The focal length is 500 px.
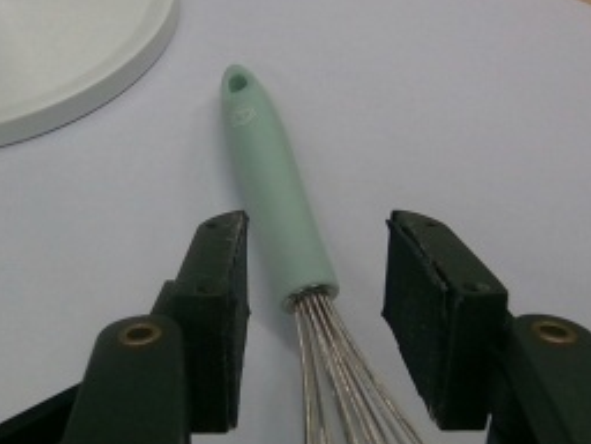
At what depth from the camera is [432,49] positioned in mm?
269

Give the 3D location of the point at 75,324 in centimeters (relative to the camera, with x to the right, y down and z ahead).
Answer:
(-7.7, 3.6, 17.4)

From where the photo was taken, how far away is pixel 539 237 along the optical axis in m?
0.204

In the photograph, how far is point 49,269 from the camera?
0.609 ft

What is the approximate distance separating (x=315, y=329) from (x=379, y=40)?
0.577 ft

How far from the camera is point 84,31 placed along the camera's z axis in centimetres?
24.8

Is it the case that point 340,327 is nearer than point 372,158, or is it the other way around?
point 340,327

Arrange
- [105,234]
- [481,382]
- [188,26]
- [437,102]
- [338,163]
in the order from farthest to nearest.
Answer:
[188,26]
[437,102]
[338,163]
[105,234]
[481,382]

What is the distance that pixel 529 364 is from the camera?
0.064m

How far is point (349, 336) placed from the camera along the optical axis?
0.162 metres

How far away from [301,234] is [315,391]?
0.170 ft

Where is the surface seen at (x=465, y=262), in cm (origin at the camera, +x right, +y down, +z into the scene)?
(2.7, 0.7, 8.0)

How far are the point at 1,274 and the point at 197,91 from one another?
0.392ft

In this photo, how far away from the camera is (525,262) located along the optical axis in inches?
7.73

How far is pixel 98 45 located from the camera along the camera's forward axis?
24.3 cm

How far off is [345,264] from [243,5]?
17.3cm

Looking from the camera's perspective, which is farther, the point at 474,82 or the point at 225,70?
the point at 474,82

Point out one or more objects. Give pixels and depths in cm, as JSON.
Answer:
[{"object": "whisk", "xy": [282, 209], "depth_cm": 18.0}]
